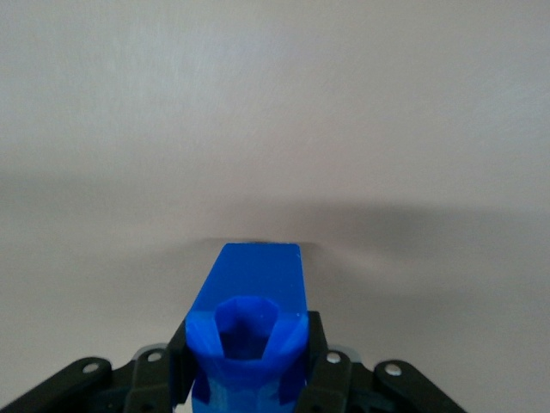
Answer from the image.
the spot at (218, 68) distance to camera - 21.2 cm
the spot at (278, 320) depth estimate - 12.5 cm
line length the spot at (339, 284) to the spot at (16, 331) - 24.7 cm
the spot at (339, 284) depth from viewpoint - 23.6 cm
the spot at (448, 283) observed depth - 23.2 cm
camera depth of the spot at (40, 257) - 23.8 cm
